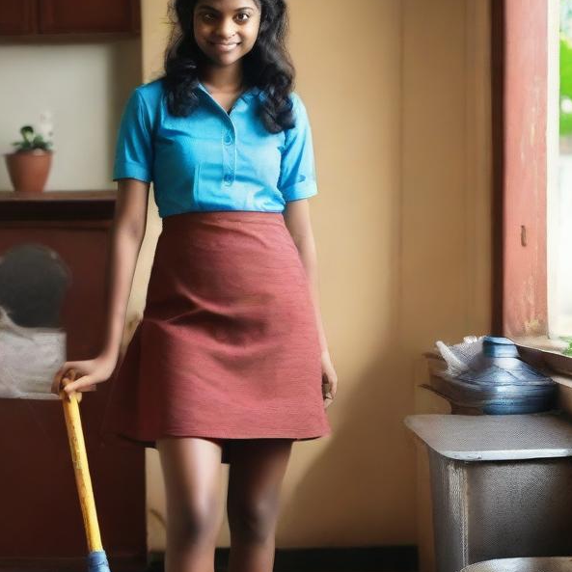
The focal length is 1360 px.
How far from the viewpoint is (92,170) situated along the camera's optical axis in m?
4.63

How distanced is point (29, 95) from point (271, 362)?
211cm

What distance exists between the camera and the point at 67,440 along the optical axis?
4.50 metres

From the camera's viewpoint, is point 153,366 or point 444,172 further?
point 444,172

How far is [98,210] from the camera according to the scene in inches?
177

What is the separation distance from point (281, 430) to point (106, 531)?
1.84 meters

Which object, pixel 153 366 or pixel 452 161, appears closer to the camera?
pixel 153 366

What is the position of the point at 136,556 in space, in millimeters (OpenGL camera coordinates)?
(-500, -903, -4514)

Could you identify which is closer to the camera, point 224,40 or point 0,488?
point 224,40

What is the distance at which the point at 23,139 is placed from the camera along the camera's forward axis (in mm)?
4556

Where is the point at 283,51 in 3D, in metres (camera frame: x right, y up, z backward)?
(-0.01, 0.51, -3.00)

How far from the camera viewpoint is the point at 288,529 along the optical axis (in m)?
4.67

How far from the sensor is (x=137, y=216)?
2959mm

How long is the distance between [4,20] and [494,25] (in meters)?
1.61

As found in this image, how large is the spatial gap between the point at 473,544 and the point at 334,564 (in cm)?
135

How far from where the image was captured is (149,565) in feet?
14.7

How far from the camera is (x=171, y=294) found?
2.87 m

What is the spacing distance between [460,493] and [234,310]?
941 millimetres

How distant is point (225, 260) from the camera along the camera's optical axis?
2.85m

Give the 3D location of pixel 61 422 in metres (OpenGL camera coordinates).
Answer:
(-0.75, -0.45, -4.53)

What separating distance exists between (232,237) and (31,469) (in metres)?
1.95
